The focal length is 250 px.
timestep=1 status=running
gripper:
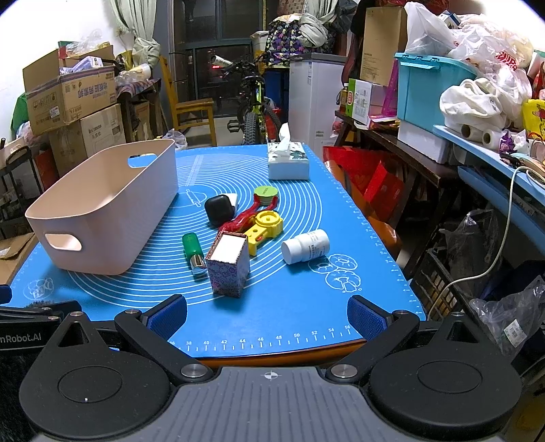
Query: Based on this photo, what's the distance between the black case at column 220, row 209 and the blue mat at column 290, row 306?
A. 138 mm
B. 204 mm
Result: B
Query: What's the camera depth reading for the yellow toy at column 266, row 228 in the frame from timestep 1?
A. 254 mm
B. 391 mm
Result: B
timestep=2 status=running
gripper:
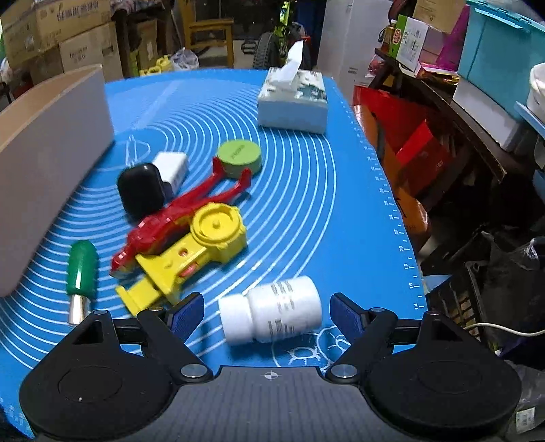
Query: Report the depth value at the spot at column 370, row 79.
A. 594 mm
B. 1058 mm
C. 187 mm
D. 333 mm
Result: B
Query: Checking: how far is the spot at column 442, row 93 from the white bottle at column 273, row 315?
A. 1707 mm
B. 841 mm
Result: B
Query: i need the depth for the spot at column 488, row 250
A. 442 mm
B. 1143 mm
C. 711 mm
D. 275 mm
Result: A
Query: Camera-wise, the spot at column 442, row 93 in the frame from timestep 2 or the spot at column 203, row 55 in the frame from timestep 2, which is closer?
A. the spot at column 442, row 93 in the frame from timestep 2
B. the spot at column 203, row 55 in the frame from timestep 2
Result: A
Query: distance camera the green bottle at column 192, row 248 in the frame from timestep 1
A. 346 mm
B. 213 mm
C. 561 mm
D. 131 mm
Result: A
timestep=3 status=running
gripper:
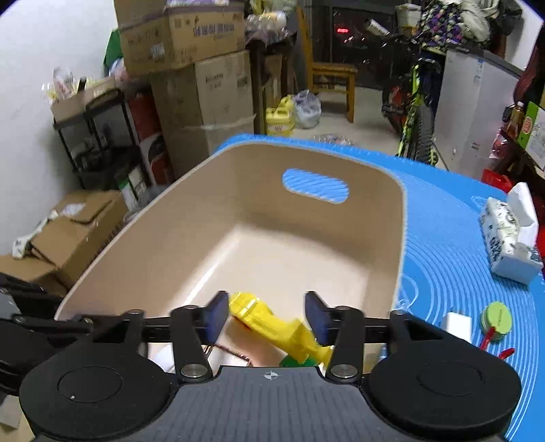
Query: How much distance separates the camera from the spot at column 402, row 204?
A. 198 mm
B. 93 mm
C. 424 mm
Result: A
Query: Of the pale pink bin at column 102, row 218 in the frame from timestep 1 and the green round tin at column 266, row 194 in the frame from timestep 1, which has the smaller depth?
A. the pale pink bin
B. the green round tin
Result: A
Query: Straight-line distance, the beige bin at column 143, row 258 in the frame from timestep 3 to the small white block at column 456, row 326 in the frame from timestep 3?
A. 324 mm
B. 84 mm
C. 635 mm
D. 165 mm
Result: A
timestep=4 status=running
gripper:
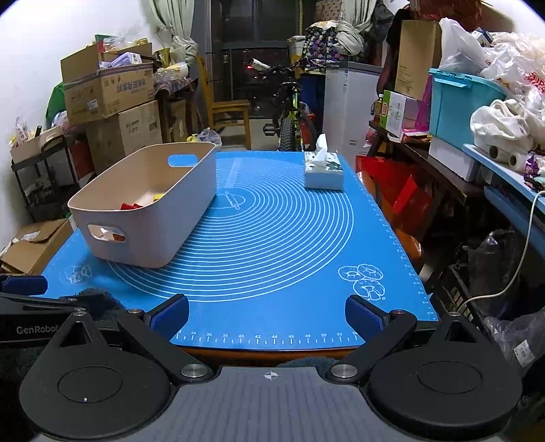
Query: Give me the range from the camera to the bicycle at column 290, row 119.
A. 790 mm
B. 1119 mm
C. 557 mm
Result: B
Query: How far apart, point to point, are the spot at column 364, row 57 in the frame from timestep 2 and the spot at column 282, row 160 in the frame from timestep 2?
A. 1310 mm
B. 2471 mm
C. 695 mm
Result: A
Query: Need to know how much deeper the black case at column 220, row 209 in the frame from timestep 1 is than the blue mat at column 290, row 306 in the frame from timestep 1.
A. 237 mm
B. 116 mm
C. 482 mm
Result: B
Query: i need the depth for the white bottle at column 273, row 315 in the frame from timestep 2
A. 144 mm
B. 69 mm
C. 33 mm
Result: A
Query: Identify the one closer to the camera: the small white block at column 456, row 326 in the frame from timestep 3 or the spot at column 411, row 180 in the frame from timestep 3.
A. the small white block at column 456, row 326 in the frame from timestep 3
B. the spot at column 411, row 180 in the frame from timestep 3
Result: A
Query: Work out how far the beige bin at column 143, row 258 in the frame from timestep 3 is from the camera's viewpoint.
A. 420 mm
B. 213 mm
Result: B
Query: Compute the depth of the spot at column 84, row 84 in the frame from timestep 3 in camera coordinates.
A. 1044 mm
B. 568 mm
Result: B
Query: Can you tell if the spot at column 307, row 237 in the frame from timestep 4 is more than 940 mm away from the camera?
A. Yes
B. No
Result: B
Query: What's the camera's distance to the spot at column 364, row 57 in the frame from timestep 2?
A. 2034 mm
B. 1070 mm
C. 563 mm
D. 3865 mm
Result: B
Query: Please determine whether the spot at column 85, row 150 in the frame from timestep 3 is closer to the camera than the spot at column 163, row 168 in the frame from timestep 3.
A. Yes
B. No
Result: A
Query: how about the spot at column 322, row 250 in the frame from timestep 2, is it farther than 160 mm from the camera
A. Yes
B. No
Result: A
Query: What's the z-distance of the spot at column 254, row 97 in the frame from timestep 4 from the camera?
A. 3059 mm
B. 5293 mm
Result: A
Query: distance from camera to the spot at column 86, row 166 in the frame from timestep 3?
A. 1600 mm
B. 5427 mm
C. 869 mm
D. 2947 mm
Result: C
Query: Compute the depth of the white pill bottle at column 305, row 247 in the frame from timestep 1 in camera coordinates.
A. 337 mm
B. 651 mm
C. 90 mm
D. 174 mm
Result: A
